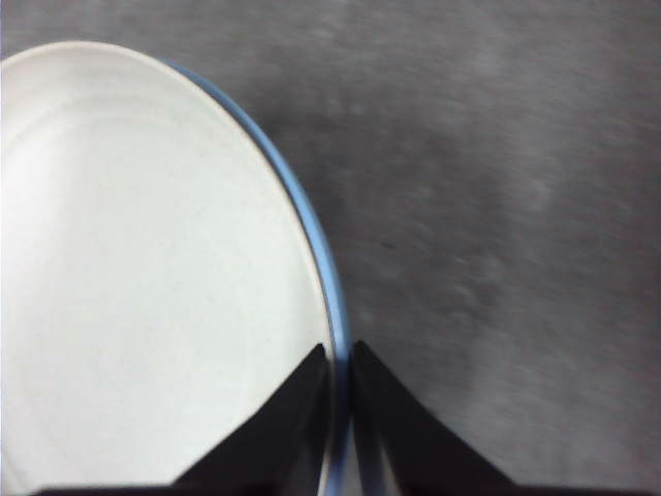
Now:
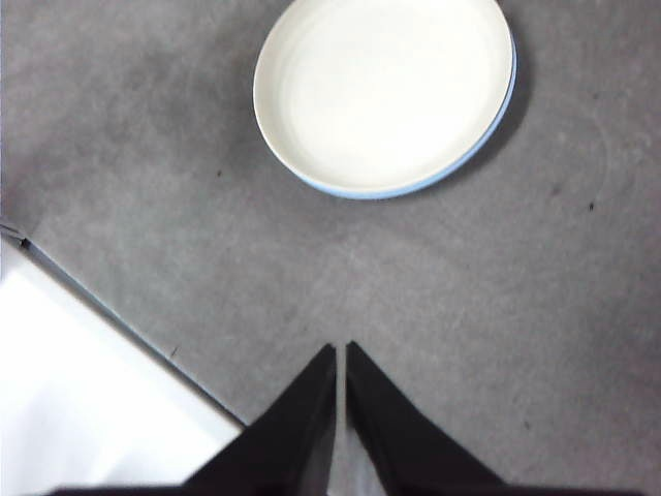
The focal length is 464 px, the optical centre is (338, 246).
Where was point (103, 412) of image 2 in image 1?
out of view
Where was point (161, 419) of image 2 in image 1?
out of view
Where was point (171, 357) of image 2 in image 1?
out of view
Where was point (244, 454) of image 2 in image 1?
on the gripper
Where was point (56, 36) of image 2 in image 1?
out of view
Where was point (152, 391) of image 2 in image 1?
out of view
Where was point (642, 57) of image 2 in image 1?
[432, 176]
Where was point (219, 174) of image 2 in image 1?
out of view
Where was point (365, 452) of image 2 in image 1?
on the gripper
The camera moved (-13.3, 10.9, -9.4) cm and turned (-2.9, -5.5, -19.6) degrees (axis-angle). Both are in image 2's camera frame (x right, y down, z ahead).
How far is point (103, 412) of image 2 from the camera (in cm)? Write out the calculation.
Same point in image 1: out of view, so can't triangulate
Estimated depth: about 38.3 cm
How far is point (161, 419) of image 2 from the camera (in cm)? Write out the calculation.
Same point in image 1: out of view, so can't triangulate
Estimated depth: about 36.6 cm
